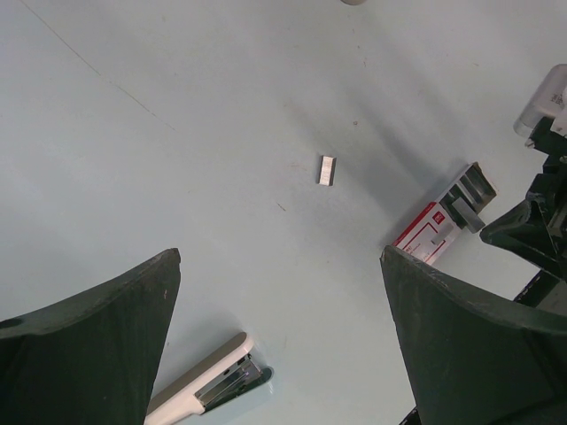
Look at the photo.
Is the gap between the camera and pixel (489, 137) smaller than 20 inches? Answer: Yes
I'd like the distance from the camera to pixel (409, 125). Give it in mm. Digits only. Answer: 336
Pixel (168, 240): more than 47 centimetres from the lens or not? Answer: No
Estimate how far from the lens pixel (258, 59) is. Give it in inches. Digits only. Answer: 12
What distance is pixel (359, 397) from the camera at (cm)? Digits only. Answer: 32
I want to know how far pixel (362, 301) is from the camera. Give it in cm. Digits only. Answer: 32
